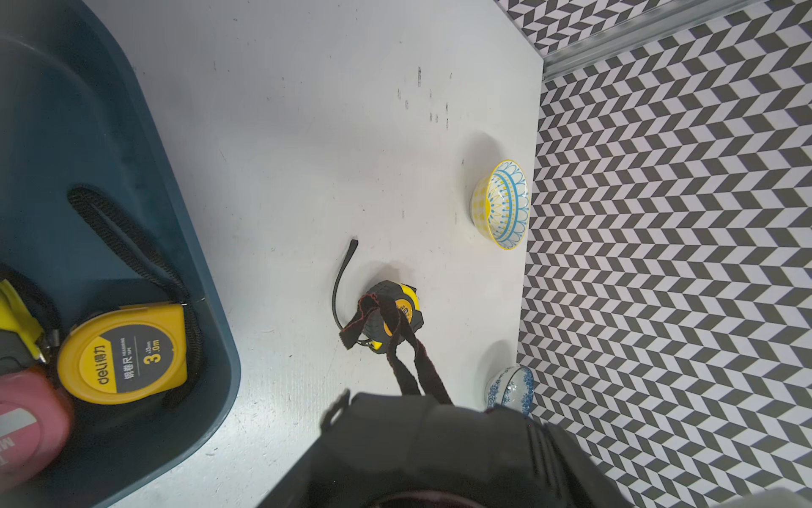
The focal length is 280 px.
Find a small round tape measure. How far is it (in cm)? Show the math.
Position in the image: (122, 357)
Edge pixels: (116, 310), (127, 402)
Span in the image = sqrt((127 - 116)**2 + (402 - 310)**2) = 93 px
Actual span ~ 5.5 cm
Distance = focal length * actual span / span in the image = 280 * 5.5 / 93 = 16.6 cm
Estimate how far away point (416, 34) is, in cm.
36.5
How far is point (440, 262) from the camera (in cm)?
44.0
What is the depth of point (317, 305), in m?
0.307
